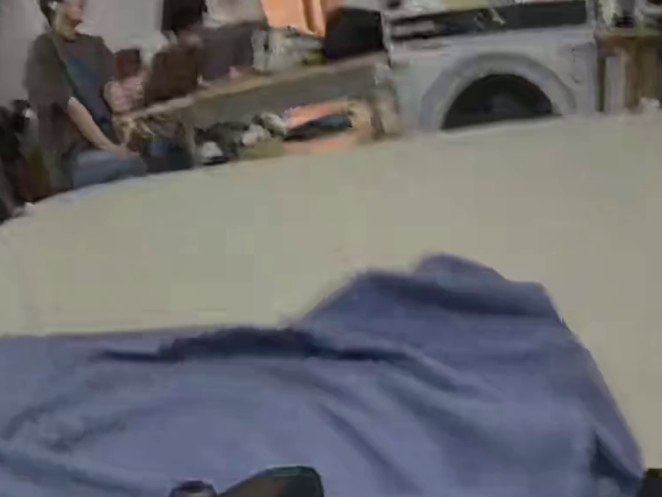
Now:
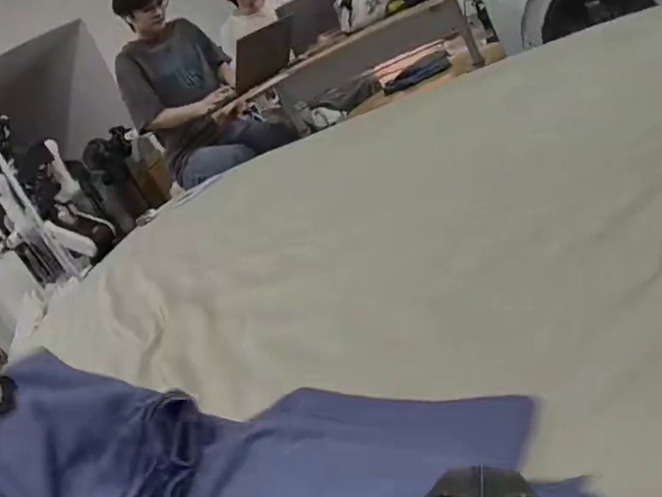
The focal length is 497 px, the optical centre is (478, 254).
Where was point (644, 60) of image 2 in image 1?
[522, 171]
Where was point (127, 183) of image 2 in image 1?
[15, 162]
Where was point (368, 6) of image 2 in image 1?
[286, 52]
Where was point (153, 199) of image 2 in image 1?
[35, 189]
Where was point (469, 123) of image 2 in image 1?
[345, 198]
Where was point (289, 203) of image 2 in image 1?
[160, 236]
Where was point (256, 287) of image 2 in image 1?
[112, 317]
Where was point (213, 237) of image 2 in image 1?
[83, 251]
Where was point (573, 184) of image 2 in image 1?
hidden
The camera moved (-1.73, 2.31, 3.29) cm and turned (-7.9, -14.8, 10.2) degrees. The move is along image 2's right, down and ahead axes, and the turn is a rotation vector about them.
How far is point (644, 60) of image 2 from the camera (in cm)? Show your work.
Same point in image 1: (522, 171)
Lens distortion: too large to triangulate
Depth by eye ≈ 64.2 cm
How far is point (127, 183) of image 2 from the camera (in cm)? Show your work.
Same point in image 1: (15, 162)
Lens distortion: too large to triangulate
Depth by eye ≈ 394.7 cm
